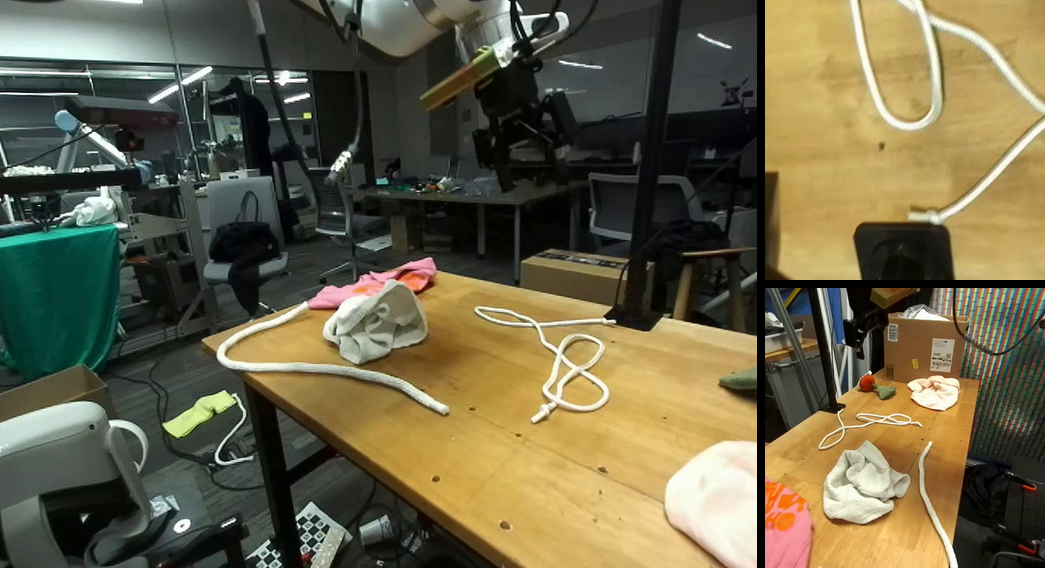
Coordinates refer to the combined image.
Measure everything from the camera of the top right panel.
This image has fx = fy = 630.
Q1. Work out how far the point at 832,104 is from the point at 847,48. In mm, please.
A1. 47

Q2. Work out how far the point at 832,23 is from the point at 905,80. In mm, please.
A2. 65

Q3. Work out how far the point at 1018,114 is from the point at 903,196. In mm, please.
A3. 111

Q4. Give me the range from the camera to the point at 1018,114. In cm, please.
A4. 44.3

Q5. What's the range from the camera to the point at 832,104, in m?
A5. 0.462

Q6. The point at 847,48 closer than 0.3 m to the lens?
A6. no

